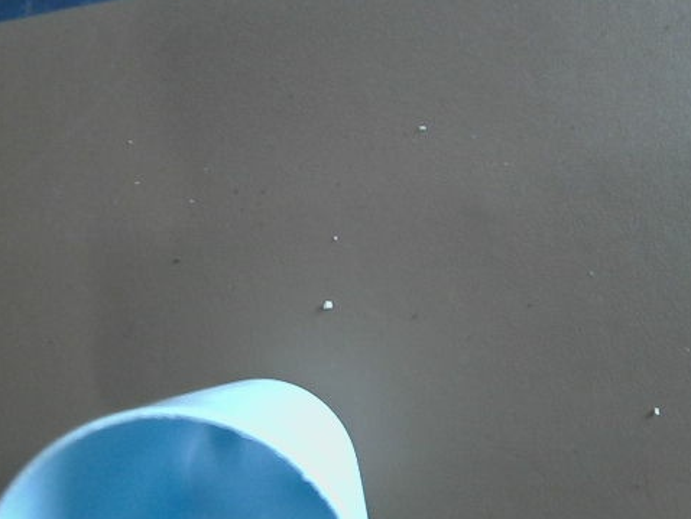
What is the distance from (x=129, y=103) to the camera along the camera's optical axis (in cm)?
20.9

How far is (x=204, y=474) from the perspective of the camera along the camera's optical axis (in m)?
0.208

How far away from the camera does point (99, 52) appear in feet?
0.685

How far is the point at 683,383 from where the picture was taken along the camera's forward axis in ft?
0.651

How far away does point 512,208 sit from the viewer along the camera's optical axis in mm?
201

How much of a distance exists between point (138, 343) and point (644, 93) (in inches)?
6.76

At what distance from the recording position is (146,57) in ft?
0.681

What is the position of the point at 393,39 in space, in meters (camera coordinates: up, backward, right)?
(0.067, -0.202, 0.015)

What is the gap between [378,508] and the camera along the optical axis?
8.08 inches

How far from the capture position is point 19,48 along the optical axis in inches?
8.30

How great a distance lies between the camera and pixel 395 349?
0.204m

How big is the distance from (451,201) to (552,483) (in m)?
0.089

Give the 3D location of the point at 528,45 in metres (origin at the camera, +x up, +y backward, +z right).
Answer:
(0.064, -0.199, 0.055)

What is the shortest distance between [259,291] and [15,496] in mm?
88

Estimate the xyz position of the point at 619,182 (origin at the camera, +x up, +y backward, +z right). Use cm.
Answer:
(2.3, -19.8, 8.1)

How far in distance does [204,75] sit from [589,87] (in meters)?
0.117

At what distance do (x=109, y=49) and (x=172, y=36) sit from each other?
2.1 cm

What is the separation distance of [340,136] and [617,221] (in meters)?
0.087
